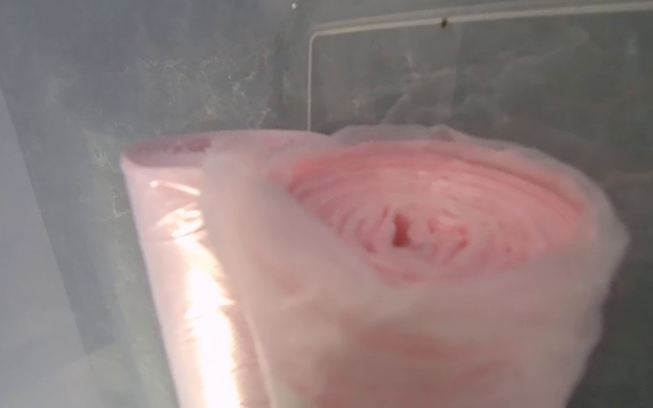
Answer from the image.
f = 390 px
- What distance is the storage box at (x=65, y=88) from the camera at in centimetres?
= 24.7
- Tell me the distance from the camera to pixel (x=162, y=89). Measure in centimetres.
= 16.7
- Depth of pixel (x=640, y=350) from the viewer in centimetres?
= 6.1
- Of pixel (x=211, y=76) and pixel (x=640, y=252), which one is farther from the camera?
= pixel (x=211, y=76)
- What's the z-distance of pixel (x=629, y=244) from the camera in centimetres?
= 6.0
- I'm trying to tell which is farther from the camera, pixel (x=87, y=69) or pixel (x=48, y=330).
= pixel (x=48, y=330)
